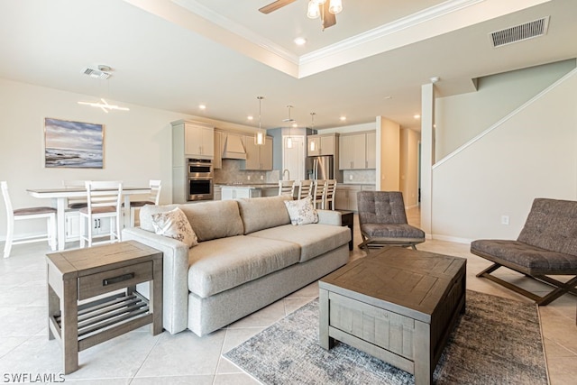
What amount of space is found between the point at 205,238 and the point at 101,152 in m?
4.07

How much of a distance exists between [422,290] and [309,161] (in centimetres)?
678

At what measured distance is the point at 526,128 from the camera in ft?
12.8

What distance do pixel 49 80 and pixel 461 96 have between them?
7124 mm

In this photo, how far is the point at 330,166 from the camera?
785cm

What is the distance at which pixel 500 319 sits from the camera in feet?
6.77

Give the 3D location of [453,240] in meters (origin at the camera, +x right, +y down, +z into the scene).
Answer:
(2.72, 0.78, 4.53)

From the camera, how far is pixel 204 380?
4.83 ft

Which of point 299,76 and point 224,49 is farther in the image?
point 299,76

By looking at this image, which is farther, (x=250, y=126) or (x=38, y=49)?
(x=250, y=126)

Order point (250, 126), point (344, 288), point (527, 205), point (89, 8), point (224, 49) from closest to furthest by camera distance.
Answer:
point (344, 288) < point (89, 8) < point (224, 49) < point (527, 205) < point (250, 126)

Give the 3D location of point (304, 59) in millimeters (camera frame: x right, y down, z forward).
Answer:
(232, -1949, 4055)

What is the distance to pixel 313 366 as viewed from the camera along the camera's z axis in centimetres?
157

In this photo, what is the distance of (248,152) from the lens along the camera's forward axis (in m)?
7.65

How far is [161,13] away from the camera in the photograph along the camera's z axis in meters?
2.62

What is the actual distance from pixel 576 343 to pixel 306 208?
252 cm

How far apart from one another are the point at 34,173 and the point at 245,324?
492 cm

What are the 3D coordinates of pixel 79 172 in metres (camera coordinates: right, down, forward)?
(-3.86, -0.37, 5.10)

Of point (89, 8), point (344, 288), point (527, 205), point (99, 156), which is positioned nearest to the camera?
point (344, 288)

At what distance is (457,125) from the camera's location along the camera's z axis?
5344 millimetres

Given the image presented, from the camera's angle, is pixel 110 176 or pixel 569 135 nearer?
pixel 569 135

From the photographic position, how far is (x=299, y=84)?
4.44 metres

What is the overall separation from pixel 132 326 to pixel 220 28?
301 centimetres
